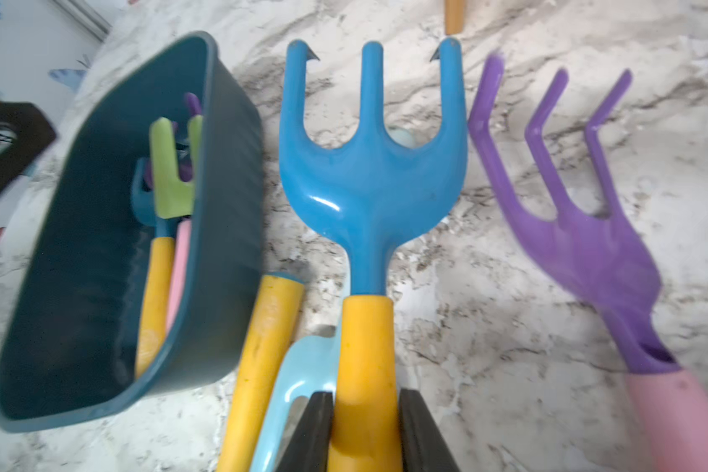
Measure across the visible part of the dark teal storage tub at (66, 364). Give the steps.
Actual size ~ 20.7 cm
Edge pixels: (100, 416), (217, 50)
Size in pixels = sqrt((217 - 100)**2 + (416 - 50)**2) = 384 px
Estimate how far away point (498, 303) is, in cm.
13.4
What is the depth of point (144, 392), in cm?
12.1
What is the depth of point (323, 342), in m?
0.152
